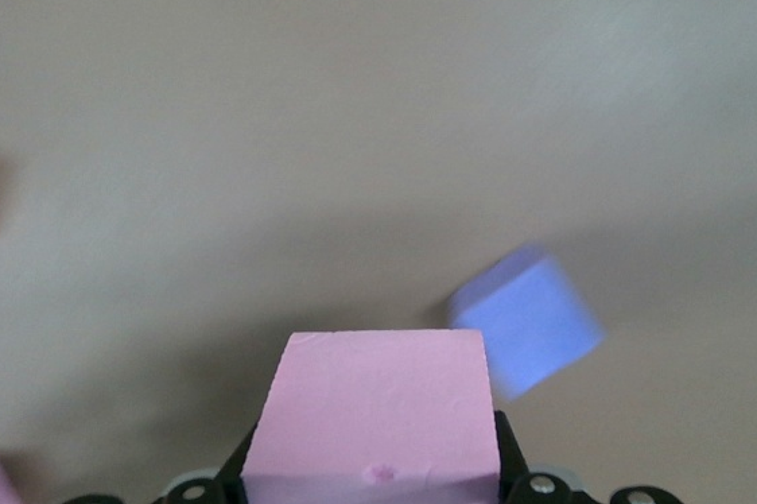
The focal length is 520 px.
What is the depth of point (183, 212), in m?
0.35
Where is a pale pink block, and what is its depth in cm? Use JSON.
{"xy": [371, 464], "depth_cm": 11.5}
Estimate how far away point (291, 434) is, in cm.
12.5
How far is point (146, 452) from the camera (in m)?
0.38
